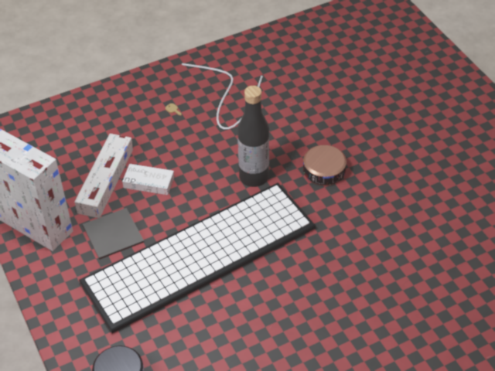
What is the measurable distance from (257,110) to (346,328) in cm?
42.7

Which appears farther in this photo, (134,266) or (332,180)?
(332,180)

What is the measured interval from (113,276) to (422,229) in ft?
1.930

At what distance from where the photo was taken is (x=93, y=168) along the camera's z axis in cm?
189.0

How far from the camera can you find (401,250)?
5.879 feet

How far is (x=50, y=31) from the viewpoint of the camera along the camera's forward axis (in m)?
3.489

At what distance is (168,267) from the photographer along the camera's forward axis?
1752 millimetres

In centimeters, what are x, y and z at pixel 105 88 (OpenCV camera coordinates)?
(-31.0, -21.2, 209.4)

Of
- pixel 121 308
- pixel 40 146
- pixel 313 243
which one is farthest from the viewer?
pixel 40 146

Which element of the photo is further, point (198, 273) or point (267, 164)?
point (267, 164)

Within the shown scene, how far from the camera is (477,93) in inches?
81.49

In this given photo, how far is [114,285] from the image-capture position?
1731mm

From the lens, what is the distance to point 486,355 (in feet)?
5.389

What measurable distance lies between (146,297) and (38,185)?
27.5cm

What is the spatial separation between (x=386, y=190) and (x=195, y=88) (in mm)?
489

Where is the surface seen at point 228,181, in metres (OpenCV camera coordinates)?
(-0.038, -0.008, 1.912)

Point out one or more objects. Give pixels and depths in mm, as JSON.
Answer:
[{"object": "tile", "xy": [113, 233], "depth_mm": 1819}]

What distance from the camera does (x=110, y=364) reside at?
5.248 ft
